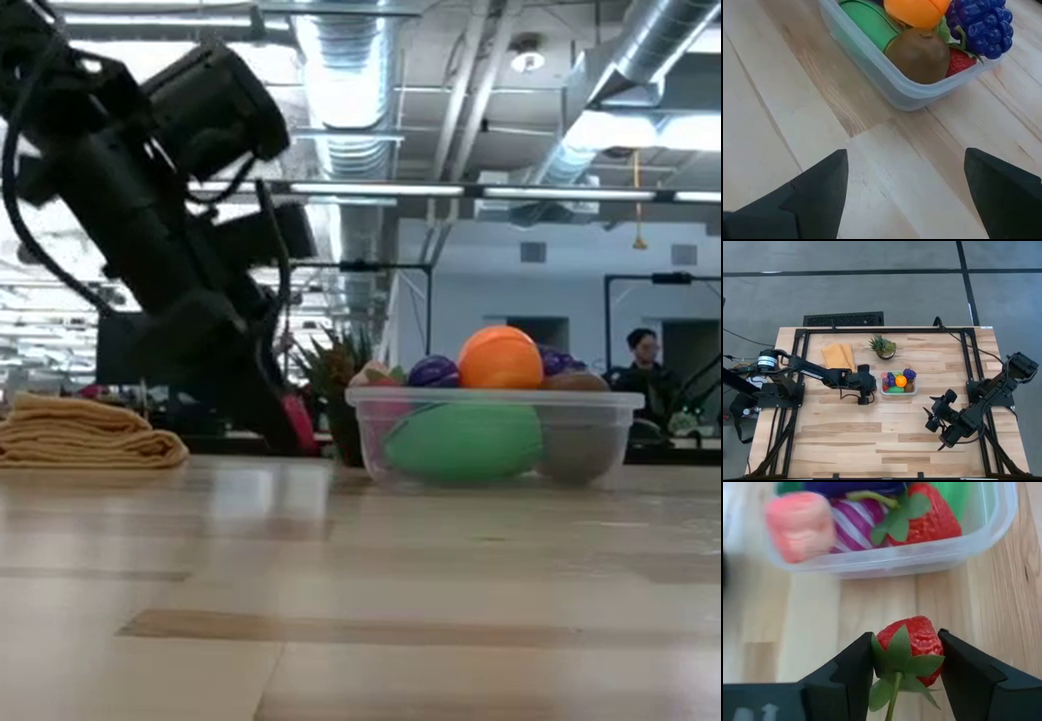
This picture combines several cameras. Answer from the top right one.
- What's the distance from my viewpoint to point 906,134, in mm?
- 218 mm
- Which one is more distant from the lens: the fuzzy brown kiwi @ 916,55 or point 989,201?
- the fuzzy brown kiwi @ 916,55
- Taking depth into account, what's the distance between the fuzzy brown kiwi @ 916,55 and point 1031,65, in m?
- 0.205 m
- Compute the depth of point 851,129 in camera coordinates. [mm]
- 210 mm
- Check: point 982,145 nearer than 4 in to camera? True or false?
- false
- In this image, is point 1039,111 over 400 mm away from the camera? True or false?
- false
